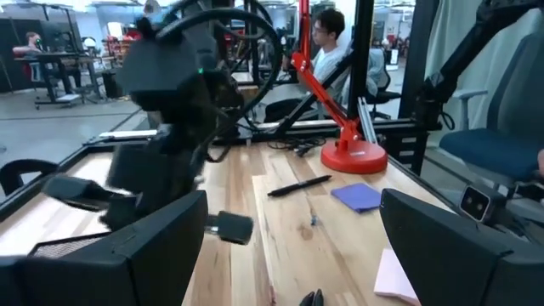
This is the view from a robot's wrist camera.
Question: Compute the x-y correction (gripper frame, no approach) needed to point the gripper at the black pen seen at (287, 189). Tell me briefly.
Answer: You'd move 1 in right and 7 in down.

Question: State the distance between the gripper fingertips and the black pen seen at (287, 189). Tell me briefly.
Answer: Close to 16 in.

